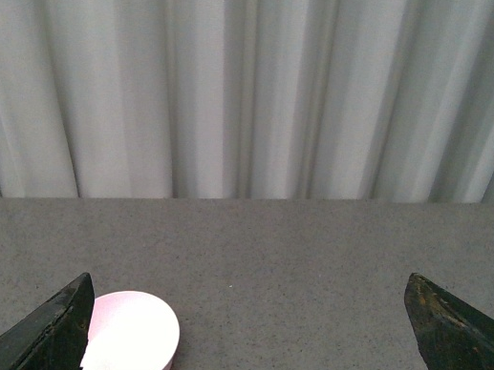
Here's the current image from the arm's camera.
In its own frame, the gripper should go toward the bowl near 129,345 by 0.101 m left and 0.292 m down.
Ignoring sideways offset, the bowl near 129,345 is ahead of the fingertips along the tool axis by 0.212 m.
